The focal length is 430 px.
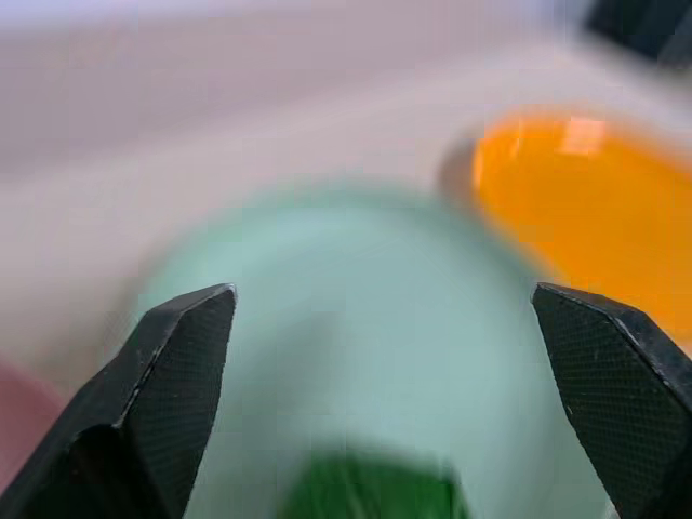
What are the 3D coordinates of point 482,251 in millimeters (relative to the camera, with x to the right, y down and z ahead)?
(72, -5, 224)

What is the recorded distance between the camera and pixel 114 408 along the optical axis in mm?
58

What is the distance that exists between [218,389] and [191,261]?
0.11 m

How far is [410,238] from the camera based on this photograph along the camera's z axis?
230 mm

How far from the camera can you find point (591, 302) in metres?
0.08

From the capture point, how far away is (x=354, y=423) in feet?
0.53

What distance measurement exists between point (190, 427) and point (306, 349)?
0.358 ft

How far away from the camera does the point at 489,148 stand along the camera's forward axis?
11.21 inches

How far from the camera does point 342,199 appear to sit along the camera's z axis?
231mm

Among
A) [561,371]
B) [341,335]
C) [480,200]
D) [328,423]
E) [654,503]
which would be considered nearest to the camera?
[654,503]

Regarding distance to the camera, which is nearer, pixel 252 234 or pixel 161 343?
pixel 161 343

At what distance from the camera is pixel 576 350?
0.08 meters

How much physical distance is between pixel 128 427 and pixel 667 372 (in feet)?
0.25

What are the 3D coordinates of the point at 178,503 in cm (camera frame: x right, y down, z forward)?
(-2.7, 4.0, 6.9)

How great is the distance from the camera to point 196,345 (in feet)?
0.26

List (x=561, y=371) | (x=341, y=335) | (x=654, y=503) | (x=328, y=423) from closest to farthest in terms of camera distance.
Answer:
(x=654, y=503) → (x=561, y=371) → (x=328, y=423) → (x=341, y=335)

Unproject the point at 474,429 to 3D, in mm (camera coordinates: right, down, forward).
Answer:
(51, 68, 170)

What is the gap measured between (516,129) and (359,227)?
0.16 m

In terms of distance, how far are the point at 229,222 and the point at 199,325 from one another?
13.0cm

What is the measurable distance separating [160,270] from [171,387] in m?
0.12

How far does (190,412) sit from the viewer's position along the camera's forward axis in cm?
7.4

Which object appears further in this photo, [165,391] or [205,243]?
[205,243]
